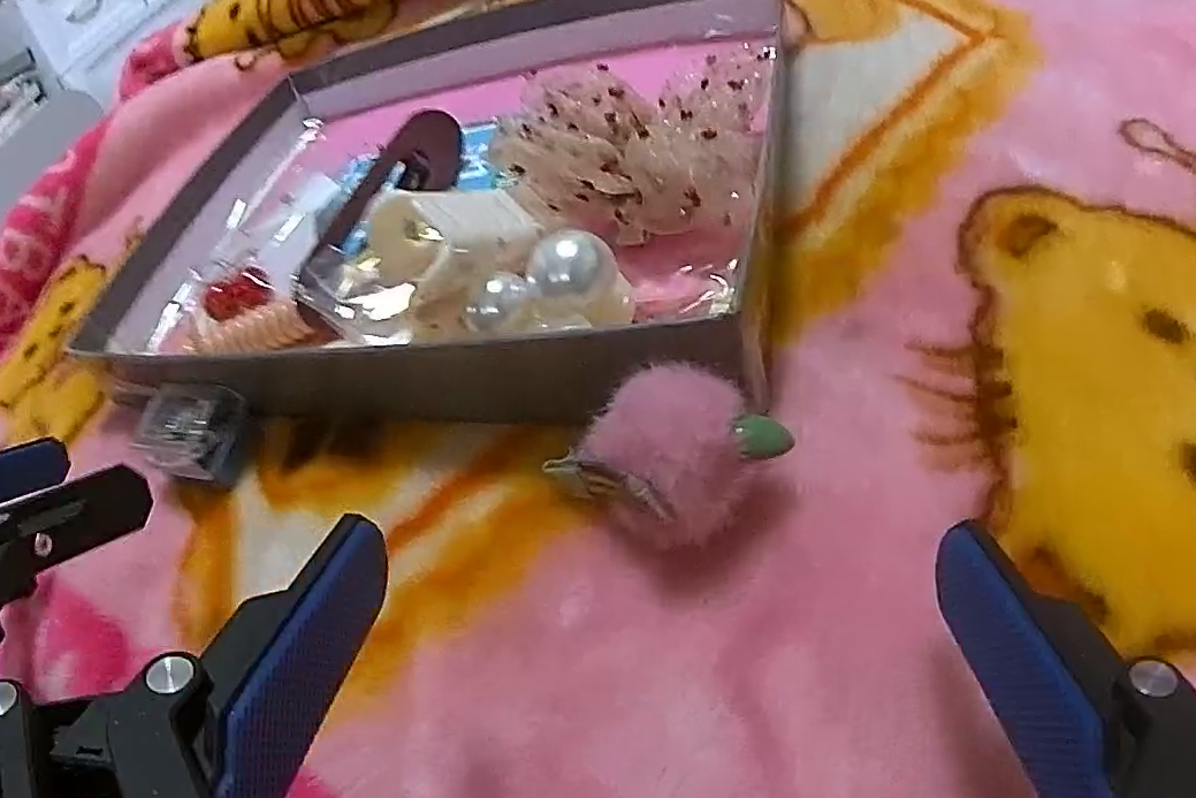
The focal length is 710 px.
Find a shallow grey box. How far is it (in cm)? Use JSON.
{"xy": [461, 384], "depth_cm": 18.1}
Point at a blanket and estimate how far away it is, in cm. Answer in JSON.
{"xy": [1186, 153], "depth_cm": 18.8}
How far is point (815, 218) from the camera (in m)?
0.227
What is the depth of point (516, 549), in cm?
16.8
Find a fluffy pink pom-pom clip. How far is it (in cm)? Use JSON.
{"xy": [668, 458], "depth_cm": 13.8}
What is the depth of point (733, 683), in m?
0.132
